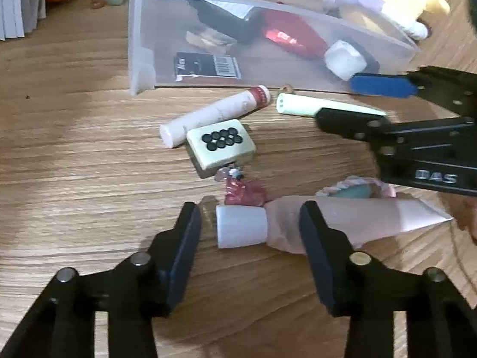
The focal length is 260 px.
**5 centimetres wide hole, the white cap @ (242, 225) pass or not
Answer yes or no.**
yes

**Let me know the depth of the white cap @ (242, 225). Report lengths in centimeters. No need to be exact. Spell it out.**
twelve centimetres

